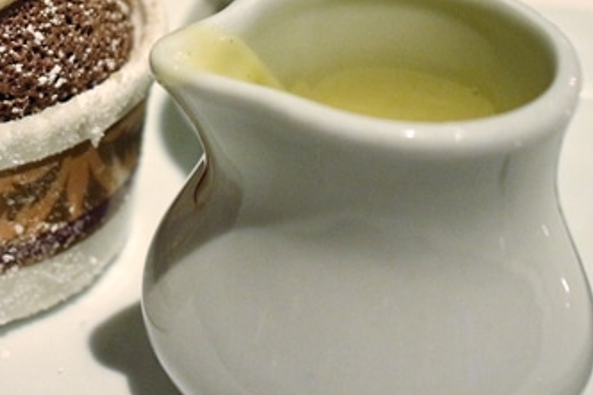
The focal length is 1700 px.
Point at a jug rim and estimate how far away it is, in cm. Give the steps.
Pixel: (379, 126)
Edges: (161, 40), (579, 83)
Apparent size = sqrt((579 - 161)^2 + (83 - 40)^2) = 420 px
Physical size: about 6.3 cm
Depth = focal length * physical size / apparent size = 1700 * 6.3 / 420 = 25.5 cm
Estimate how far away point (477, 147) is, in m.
0.24
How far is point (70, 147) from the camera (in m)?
0.30
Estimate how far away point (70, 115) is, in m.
0.30
